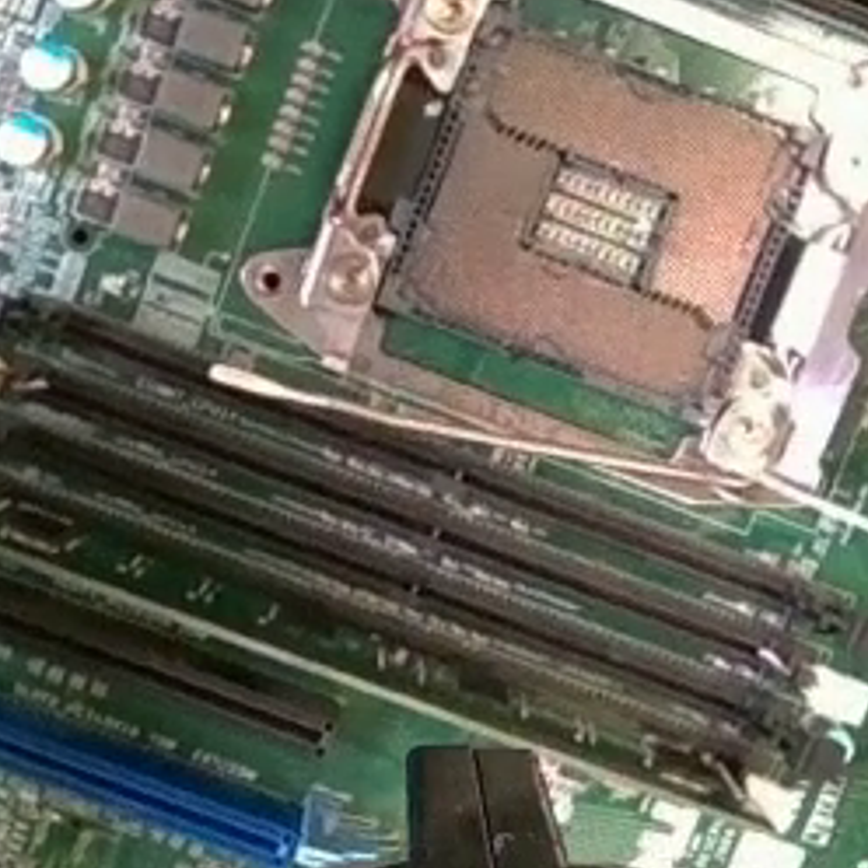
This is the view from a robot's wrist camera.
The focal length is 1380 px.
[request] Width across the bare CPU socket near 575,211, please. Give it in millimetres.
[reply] Around 58 mm.
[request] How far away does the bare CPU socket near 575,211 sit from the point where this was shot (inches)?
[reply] Around 8.9 in.
